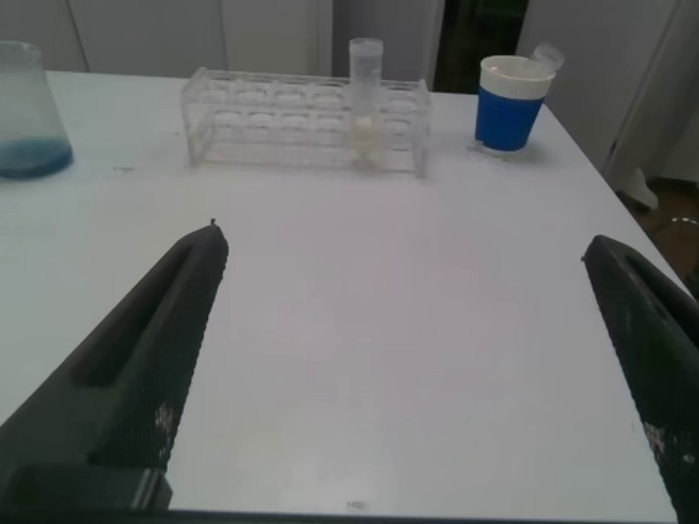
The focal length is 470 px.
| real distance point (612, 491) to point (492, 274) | 17.3 cm. |
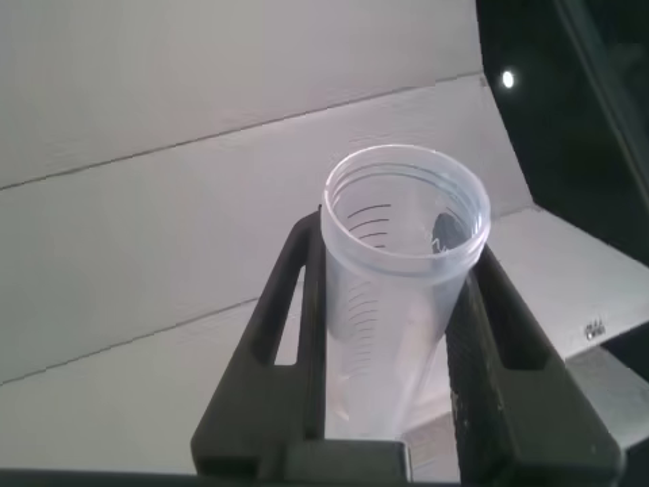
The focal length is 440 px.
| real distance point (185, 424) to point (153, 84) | 72.1 cm. |
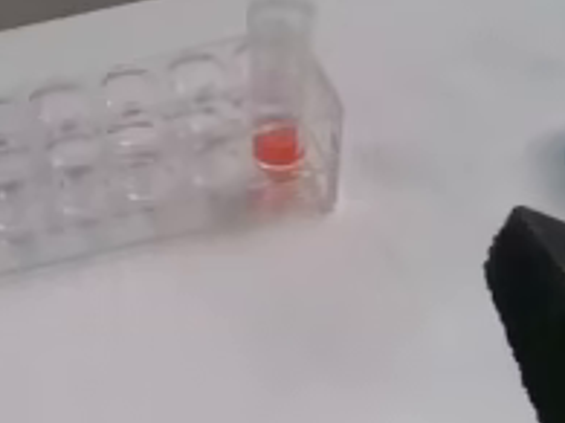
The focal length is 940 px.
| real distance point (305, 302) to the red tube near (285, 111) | 10.0 cm. |
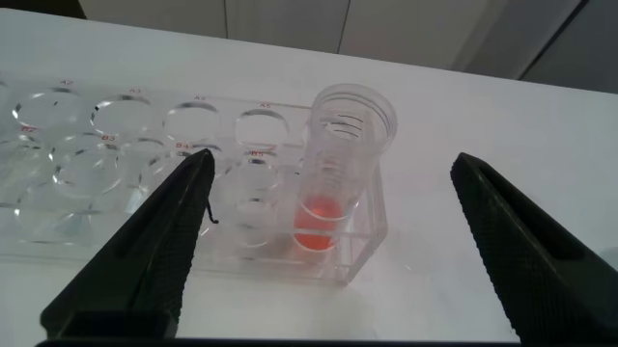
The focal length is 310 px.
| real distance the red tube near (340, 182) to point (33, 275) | 17.7 cm. |
